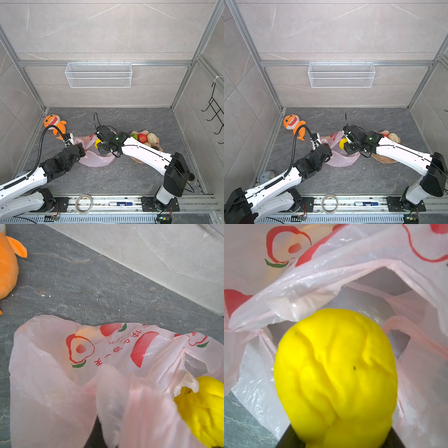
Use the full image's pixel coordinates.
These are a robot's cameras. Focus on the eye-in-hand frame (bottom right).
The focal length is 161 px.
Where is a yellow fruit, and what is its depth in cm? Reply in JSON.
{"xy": [336, 377], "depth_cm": 6.6}
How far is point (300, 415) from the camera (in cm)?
6.7
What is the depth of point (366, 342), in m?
0.073
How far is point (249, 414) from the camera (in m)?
0.268
